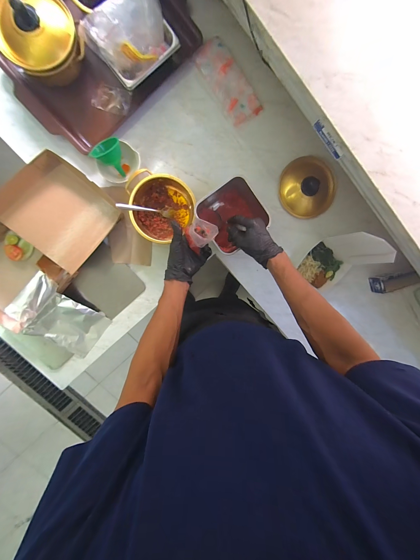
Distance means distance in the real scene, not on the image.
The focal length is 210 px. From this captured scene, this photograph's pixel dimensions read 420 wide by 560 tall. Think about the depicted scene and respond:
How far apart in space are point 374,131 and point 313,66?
0.18 metres

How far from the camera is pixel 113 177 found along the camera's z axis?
60.8 centimetres

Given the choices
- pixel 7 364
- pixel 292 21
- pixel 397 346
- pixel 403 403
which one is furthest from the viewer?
pixel 7 364

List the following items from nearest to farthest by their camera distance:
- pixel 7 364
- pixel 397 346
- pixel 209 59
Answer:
pixel 209 59, pixel 397 346, pixel 7 364

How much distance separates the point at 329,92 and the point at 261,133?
218 millimetres

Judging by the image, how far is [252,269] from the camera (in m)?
0.68

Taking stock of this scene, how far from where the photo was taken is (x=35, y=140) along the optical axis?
0.58 meters

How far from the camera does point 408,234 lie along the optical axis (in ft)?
1.56

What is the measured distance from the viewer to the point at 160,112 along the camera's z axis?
600 mm

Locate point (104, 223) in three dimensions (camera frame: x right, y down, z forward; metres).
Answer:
(-0.306, -0.164, 0.615)

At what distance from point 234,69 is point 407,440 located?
0.82 metres

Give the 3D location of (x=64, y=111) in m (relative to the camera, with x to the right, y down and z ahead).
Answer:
(-0.396, -0.460, 0.580)

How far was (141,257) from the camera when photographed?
64.5 centimetres

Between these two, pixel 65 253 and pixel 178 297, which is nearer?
pixel 178 297

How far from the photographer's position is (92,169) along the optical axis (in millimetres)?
601

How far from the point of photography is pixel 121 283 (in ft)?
2.14

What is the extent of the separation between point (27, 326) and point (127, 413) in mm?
504

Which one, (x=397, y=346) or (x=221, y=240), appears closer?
(x=221, y=240)

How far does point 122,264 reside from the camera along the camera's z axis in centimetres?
64.0

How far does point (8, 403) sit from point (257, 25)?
2251 millimetres

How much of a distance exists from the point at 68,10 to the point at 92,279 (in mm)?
640

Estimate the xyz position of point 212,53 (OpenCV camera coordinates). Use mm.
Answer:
(8, -615, 577)
